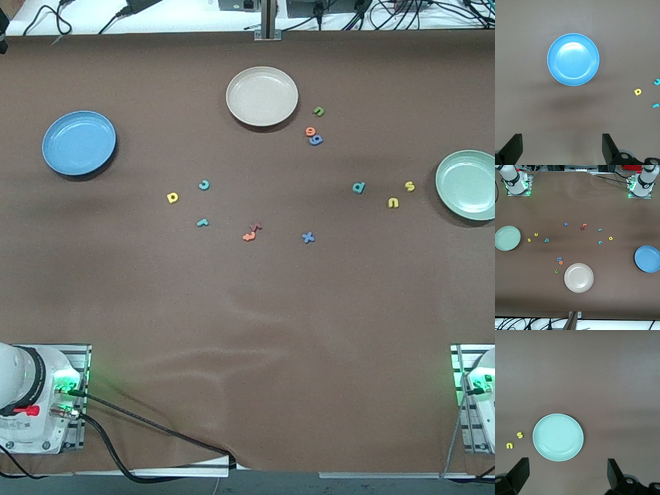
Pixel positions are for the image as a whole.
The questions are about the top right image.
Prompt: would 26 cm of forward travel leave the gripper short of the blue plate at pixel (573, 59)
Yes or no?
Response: yes

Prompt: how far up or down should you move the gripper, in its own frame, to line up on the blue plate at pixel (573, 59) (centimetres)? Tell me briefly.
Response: Around 13.1 cm up, I think.

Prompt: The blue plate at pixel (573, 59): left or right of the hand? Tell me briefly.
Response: Right, judging by the image.

